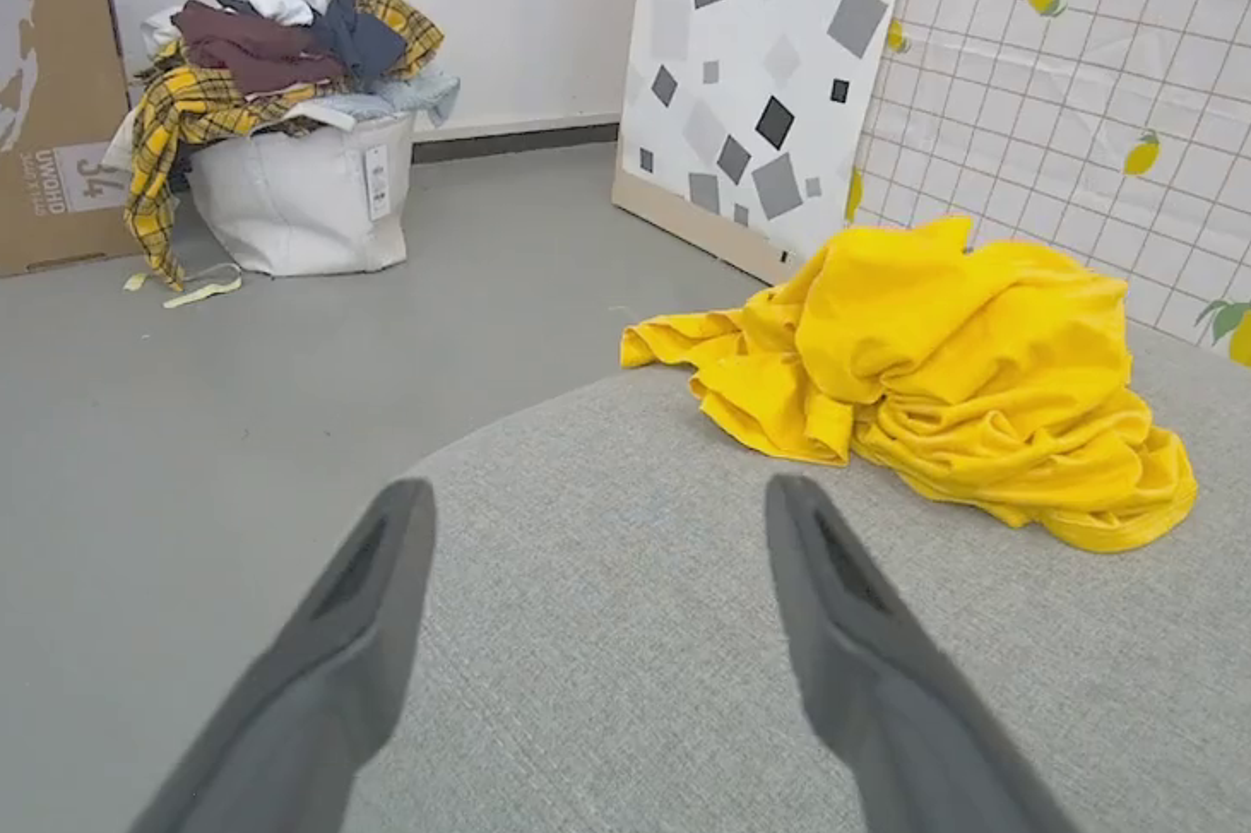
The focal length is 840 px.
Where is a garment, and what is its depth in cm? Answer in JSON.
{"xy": [262, 50], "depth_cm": 109.9}
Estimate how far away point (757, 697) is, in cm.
27.1
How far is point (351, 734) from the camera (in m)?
0.08
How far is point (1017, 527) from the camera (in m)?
0.33
